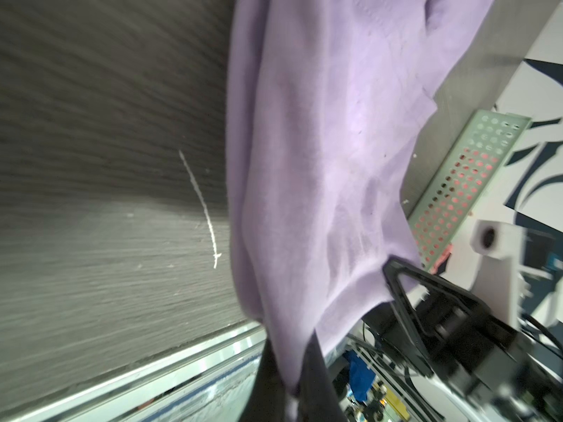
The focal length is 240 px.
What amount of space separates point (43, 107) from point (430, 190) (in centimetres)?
54.0

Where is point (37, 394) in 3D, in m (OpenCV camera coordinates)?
(-0.110, 0.078, 0.113)

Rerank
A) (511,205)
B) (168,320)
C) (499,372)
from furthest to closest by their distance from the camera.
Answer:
(511,205) → (499,372) → (168,320)

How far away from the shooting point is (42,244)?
0.084 meters

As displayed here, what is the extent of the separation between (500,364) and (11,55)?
0.286 m

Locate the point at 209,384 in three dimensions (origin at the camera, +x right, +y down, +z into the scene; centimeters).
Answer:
(-6.7, 15.0, 22.5)

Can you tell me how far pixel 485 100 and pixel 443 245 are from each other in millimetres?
274

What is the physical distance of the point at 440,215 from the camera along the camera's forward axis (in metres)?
0.452

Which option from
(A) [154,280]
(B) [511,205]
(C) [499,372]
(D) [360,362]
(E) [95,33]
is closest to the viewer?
(E) [95,33]

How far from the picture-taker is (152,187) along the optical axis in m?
0.098

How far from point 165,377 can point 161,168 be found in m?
0.150

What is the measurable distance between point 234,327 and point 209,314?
0.143ft

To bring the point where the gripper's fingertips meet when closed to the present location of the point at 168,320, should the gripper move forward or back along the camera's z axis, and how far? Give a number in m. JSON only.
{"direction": "forward", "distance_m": 0.050}

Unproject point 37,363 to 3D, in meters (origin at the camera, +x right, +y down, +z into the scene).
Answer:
(-0.103, 0.060, 0.105)

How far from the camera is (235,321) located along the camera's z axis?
0.668 ft

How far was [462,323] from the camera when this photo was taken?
0.627ft

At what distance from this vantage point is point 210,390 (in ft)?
0.763

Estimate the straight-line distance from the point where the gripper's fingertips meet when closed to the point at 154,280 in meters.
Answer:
0.074

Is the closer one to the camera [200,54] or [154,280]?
[200,54]

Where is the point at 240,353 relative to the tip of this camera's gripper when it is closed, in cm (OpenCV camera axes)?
(-4.2, 8.3, 14.2)

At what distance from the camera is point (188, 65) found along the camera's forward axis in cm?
8.3

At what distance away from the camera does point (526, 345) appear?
0.557ft

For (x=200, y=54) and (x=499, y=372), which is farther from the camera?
(x=499, y=372)

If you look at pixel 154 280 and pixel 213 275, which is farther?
pixel 213 275

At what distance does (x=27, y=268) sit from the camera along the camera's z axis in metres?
0.084

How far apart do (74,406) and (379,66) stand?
0.770ft

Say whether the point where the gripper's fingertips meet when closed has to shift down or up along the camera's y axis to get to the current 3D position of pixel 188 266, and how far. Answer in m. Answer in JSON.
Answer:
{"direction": "up", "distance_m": 0.019}
